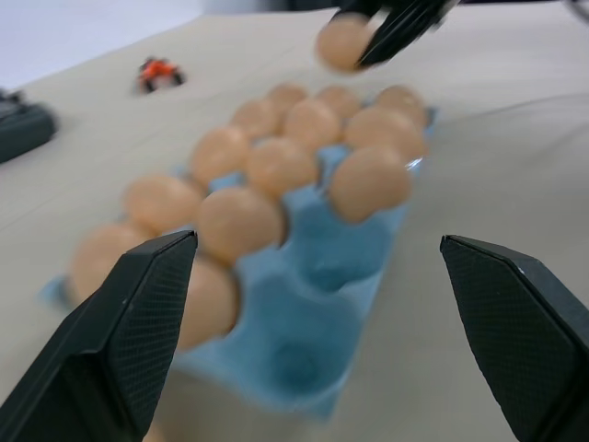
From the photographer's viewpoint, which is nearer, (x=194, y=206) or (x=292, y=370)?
(x=292, y=370)

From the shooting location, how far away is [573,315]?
61 millimetres

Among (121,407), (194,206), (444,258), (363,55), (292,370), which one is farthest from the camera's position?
(363,55)

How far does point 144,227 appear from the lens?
0.177 metres

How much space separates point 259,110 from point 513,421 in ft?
0.720

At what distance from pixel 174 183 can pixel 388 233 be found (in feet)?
0.366

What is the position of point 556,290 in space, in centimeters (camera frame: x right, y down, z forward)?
(4.9, 1.3, 6.6)

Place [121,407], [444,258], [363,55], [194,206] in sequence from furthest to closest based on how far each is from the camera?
[363,55]
[194,206]
[444,258]
[121,407]

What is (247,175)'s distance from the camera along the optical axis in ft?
0.652

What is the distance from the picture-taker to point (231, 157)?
213 mm

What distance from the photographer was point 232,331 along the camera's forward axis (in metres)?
0.140

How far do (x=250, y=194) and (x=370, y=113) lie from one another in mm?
99

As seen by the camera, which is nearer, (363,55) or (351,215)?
(351,215)

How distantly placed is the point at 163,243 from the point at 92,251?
93mm

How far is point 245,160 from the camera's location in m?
0.212

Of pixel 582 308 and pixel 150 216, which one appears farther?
pixel 150 216

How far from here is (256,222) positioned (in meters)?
0.166

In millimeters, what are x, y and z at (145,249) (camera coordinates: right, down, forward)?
(-33, 6, 80)

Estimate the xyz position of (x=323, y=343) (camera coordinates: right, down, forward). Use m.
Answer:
(0.012, 0.048, 0.144)

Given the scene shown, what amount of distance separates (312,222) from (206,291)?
0.066 m

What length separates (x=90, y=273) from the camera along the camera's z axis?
0.511ft

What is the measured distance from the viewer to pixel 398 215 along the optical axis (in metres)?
0.176

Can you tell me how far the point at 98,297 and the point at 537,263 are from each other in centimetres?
8.6
